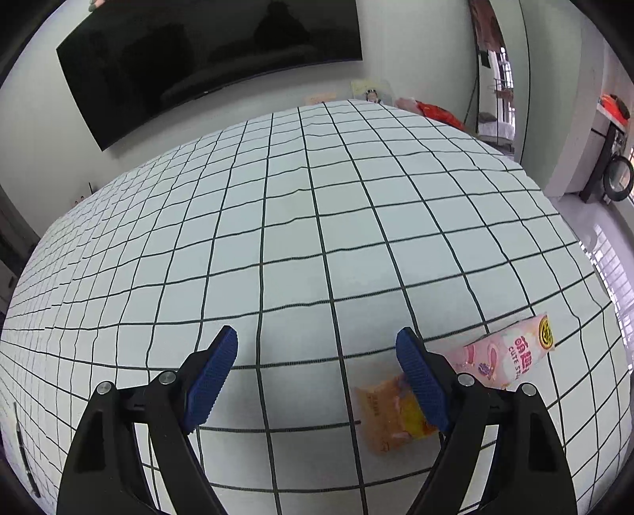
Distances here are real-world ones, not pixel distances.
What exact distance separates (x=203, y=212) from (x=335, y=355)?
0.622ft

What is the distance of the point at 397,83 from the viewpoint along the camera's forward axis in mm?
890

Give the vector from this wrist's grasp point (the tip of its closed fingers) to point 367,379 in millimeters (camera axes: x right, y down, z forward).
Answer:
(27, 27, -11)

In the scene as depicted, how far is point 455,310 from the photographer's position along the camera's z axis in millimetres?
133

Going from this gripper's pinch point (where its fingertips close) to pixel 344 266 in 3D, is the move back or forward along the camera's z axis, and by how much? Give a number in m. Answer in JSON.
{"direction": "forward", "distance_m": 0.033}

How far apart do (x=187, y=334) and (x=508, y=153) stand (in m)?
3.551

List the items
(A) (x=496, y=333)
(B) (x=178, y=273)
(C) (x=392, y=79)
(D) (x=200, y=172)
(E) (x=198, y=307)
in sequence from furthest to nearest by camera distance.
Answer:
(C) (x=392, y=79), (D) (x=200, y=172), (B) (x=178, y=273), (E) (x=198, y=307), (A) (x=496, y=333)

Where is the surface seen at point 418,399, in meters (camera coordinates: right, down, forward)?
(0.039, 0.052, 0.079)

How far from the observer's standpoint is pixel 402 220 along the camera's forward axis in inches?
7.09

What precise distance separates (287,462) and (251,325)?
0.087 meters

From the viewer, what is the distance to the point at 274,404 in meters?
0.118

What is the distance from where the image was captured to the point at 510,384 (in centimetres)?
8.4

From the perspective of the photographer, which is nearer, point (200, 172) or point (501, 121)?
point (200, 172)

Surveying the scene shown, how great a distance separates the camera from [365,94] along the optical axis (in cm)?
90.9

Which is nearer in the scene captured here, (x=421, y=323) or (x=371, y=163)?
(x=421, y=323)

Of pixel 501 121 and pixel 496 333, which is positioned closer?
pixel 496 333

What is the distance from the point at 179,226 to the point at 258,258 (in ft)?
0.367

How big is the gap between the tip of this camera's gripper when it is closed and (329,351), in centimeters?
1.6

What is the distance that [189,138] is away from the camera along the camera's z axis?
99.3cm

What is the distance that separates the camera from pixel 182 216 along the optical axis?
229 millimetres

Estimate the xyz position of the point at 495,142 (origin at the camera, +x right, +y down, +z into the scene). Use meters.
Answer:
(2.395, -1.658, 2.301)

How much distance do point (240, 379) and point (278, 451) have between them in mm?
48

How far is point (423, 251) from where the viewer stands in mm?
161

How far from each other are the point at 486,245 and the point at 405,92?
1.183m

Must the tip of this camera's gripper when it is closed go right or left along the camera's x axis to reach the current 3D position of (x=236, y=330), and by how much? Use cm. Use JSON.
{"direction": "left", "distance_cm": 5.2}

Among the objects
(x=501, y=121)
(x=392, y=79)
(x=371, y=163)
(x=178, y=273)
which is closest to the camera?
(x=178, y=273)

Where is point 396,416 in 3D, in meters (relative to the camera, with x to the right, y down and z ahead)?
(0.034, 0.065, 0.086)
